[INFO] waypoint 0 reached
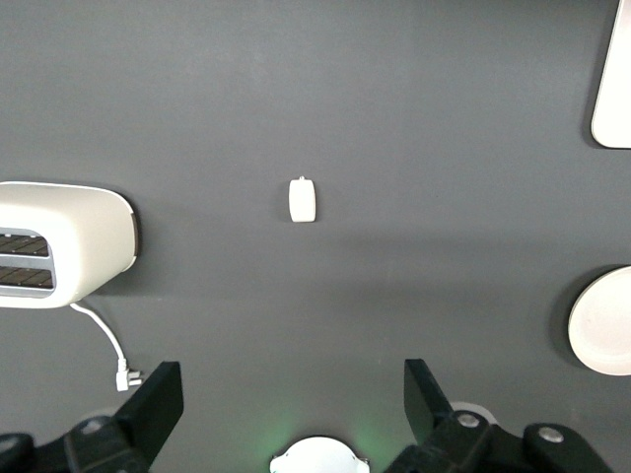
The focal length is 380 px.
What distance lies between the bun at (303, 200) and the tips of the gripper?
16.5 in
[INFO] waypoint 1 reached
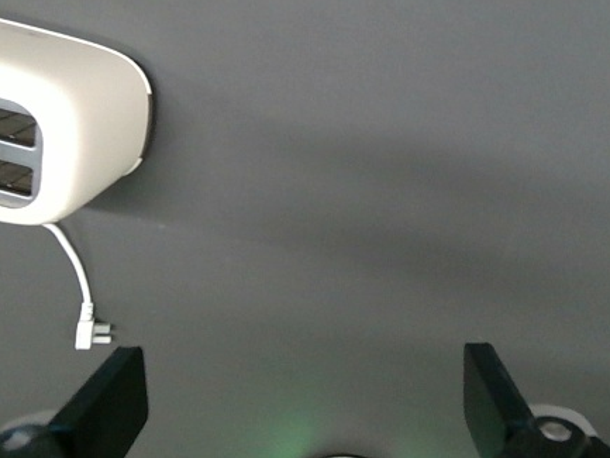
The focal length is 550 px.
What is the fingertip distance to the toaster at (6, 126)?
15.6 in
